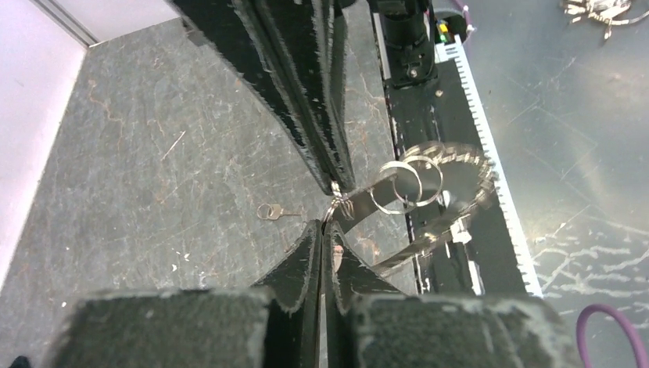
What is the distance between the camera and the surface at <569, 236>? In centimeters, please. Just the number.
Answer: 37.9
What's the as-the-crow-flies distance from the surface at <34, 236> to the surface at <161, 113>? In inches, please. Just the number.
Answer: 12.6
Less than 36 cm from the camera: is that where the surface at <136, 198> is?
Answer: No
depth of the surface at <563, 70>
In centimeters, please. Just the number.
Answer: 46.8
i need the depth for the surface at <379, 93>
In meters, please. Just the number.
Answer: 0.541
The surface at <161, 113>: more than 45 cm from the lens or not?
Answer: Yes
